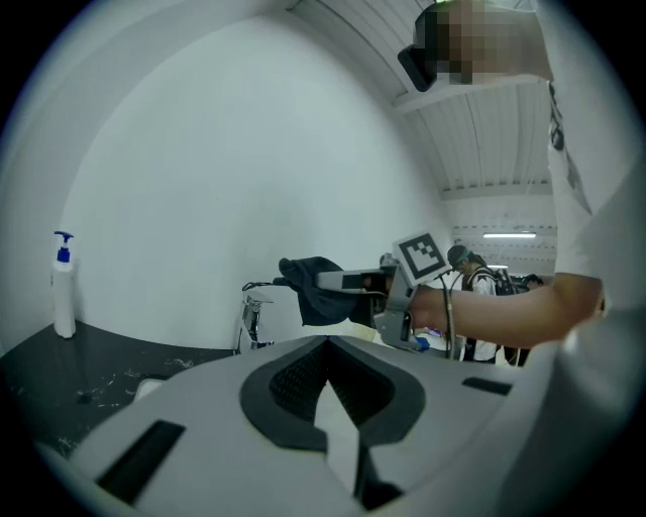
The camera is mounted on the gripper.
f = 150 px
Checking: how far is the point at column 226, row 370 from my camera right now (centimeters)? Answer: 5.5 cm
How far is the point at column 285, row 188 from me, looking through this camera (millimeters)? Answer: 452 mm
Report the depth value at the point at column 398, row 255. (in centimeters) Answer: 18.6 cm
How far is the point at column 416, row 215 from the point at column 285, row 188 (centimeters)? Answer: 123.1 cm
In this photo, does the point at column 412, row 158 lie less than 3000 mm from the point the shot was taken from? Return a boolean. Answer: True
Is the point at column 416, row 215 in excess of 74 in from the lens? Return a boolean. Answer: False
